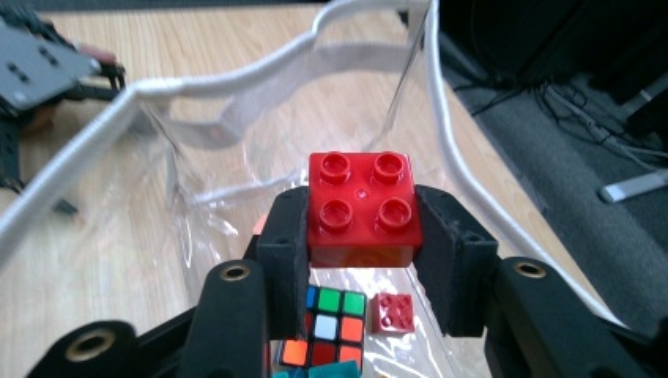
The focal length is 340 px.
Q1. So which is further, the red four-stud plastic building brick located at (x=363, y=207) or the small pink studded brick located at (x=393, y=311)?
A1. the small pink studded brick

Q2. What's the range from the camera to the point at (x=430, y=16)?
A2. about 0.192 m

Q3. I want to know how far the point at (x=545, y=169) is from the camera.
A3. about 1.370 m

